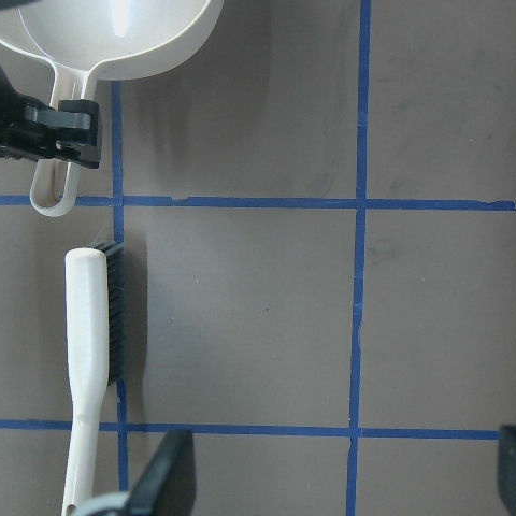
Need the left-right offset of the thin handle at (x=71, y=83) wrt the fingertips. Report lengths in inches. Close to 8 inches left.
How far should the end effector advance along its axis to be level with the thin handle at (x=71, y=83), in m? Roughly 0.25 metres ahead of the tips.
